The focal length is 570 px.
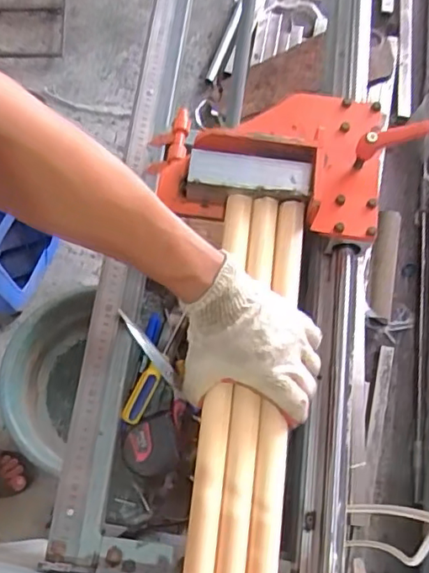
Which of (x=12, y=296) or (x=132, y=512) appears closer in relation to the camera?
(x=132, y=512)

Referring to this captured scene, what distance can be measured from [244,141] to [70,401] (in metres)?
0.82

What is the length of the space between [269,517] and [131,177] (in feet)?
1.02

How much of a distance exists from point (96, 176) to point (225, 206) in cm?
25.7

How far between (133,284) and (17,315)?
0.73 m

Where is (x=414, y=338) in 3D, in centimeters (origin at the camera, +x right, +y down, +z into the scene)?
(47.7, 12.7, 138.6)

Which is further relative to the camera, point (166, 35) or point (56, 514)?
point (166, 35)

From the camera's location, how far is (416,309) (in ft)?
4.70

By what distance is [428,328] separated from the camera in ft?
4.56

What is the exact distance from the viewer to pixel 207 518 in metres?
0.48

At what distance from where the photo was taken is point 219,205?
2.065 ft

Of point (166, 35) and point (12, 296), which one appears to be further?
point (12, 296)

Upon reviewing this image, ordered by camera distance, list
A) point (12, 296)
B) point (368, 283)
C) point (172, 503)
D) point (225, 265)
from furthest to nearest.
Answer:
point (368, 283), point (12, 296), point (172, 503), point (225, 265)

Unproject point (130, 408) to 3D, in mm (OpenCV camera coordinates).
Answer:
(-95, 138, 631)

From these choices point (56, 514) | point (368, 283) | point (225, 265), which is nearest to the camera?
point (225, 265)

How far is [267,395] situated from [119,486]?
22.1 centimetres

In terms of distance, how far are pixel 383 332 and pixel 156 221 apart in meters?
1.03

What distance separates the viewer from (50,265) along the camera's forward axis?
1346 mm

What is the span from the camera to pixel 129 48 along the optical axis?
164.3 centimetres

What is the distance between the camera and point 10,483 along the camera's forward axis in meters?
1.13

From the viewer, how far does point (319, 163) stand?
0.63m

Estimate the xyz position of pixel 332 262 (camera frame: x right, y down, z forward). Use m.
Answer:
(0.137, -0.027, 0.679)

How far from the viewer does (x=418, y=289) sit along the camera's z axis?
1.47 m
